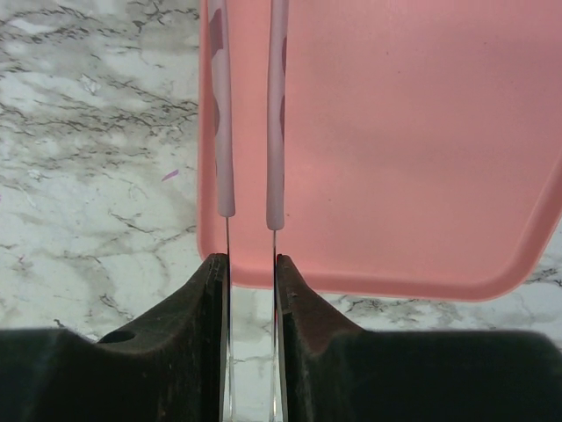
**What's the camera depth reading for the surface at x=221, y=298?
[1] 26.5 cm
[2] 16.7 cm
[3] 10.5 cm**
[3] 10.5 cm

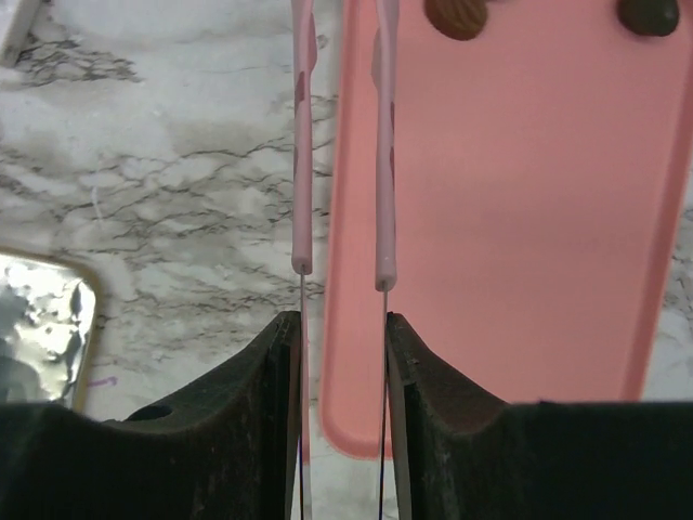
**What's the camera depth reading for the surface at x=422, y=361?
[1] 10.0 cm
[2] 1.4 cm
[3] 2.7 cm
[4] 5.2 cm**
[1] 10.0 cm

